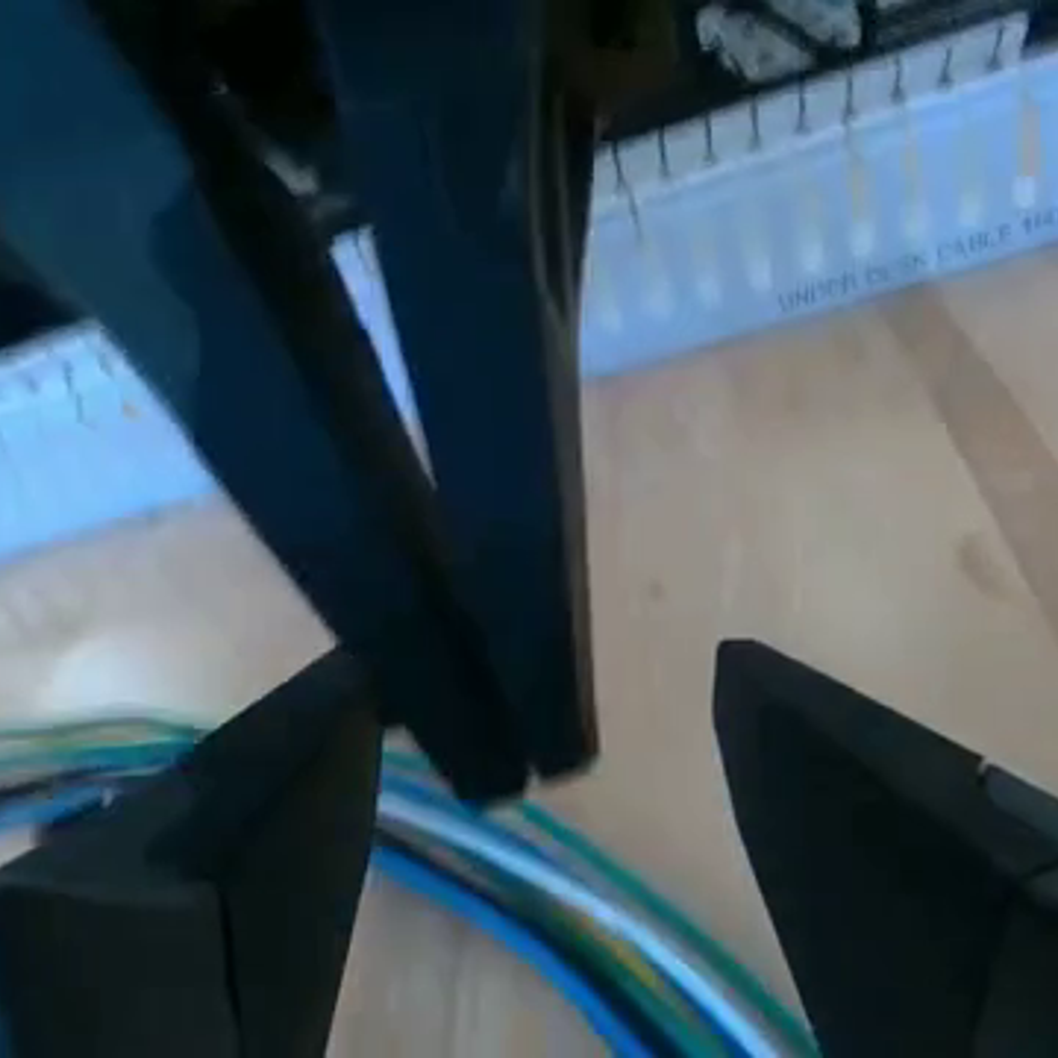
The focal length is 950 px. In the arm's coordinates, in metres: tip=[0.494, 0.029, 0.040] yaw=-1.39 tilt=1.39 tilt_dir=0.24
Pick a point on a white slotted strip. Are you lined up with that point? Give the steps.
White slotted strip: pixel (862, 204)
Going straight down, the gripper lands at: (656, 934)
Gap right in the image: about 0.092 m
Gap up in the image: about 0.174 m
Image right, in the arm's axes = (cos(yaw), sin(yaw)) = (cos(-1.39), sin(-1.39)) = (0.180, -0.984)
Image up, in the arm's axes = (-sin(yaw), cos(yaw)) = (0.984, 0.180)
Move = gap right * image right + gap up * image up = 0.092 * (0.180, -0.984) + 0.174 * (0.984, 0.180) = (0.188, -0.059) m
Goal = tip + move = (0.494, 0.029) + (0.188, -0.059) = (0.682, -0.030) m
Length of the move = sqrt(0.188^2 + (-0.059)^2) = 0.197 m
Lined up (within 0.02 m)? 0.197 >= 0.02, so no
